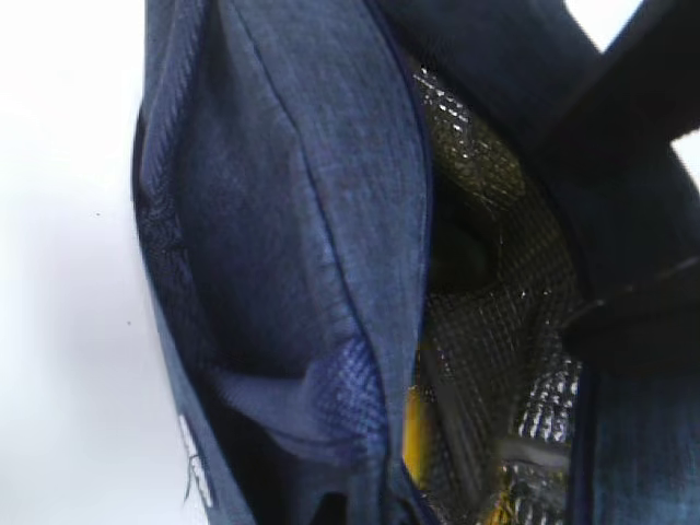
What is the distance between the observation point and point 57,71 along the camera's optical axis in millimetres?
381

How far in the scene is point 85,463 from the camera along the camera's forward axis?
11.15 inches

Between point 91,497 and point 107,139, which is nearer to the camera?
point 91,497

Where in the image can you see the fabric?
(350, 406)

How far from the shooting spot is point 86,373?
0.30 m

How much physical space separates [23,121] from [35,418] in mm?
195

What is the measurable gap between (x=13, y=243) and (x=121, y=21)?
188 mm

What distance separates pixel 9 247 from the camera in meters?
0.33

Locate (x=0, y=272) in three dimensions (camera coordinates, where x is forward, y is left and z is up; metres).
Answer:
(0.319, 0.205, -0.016)

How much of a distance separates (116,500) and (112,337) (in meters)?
0.09

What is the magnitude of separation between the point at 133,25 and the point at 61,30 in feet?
0.17

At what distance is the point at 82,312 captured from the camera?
0.32 meters

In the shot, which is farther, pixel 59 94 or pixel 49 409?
pixel 59 94

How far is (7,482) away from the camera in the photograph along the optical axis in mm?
275

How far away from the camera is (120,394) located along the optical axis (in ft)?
0.98

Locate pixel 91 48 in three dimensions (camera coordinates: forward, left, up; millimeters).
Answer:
(393, 187, 142)

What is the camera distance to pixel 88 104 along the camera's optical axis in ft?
1.23
